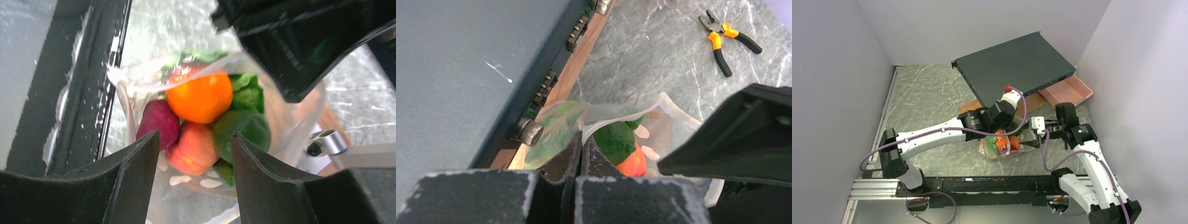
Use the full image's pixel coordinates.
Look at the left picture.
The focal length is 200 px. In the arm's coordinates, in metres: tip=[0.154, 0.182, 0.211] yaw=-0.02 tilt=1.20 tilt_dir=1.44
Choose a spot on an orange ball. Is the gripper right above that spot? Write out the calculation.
Orange ball: at (201, 98)
Going straight down, the gripper lands at: (174, 153)
Error right in the image ≈ 0.018 m
Error up in the image ≈ 0.050 m
Image right, in the arm's axes = (cos(yaw), sin(yaw)) = (cos(-0.02), sin(-0.02)) = (1.000, -0.020)
Image up, in the arm's axes = (-sin(yaw), cos(yaw)) = (0.020, 1.000)
Move = error right × image right + error up × image up = 0.018 × (1.000, -0.020) + 0.050 × (0.020, 1.000) = (0.019, 0.050) m
Target = tip + move = (0.154, 0.182) + (0.019, 0.050) = (0.173, 0.232) m
Length of the move = √(0.019² + 0.050²) = 0.053 m
Lined up (within 0.02 m)? 0.053 ≥ 0.02, so no
